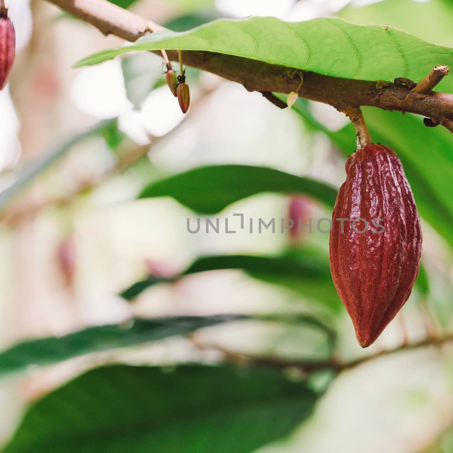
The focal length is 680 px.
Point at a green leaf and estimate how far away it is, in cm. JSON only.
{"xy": [327, 51], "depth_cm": 38.5}
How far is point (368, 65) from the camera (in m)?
0.40
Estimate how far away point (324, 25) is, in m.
0.37
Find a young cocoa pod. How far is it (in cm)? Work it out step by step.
Pixel: (375, 240)
Edge pixels: (369, 345), (376, 144)
Span in pixels = sqrt((376 - 369)^2 + (345 - 144)^2) = 201 px
Actual span ≈ 12.0 cm
Depth = focal length * actual span / span in pixels = 680 * 12.0 / 201 = 40.6 cm
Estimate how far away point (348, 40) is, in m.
0.38
